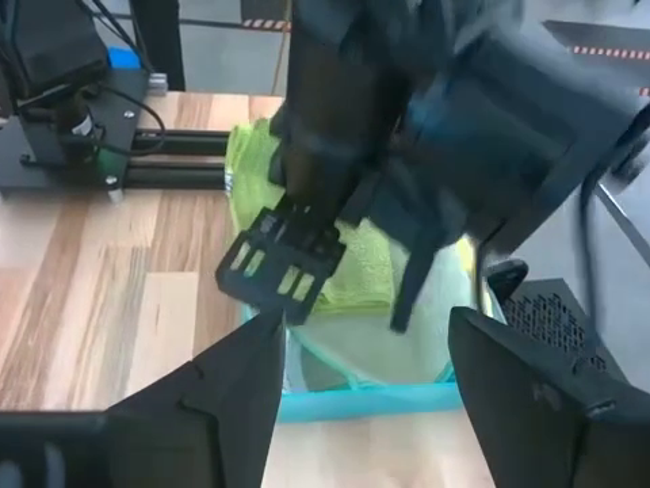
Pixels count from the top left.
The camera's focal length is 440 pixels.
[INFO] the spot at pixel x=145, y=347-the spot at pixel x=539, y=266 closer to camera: the spot at pixel x=145, y=347
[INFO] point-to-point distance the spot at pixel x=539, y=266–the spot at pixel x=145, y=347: 159.2cm
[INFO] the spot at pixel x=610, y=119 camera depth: 15.1cm
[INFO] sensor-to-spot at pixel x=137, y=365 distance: 32.5cm
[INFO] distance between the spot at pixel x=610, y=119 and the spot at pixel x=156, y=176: 39.5cm
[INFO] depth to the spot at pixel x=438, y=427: 32.5cm
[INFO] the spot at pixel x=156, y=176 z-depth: 44.1cm
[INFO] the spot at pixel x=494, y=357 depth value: 8.3cm
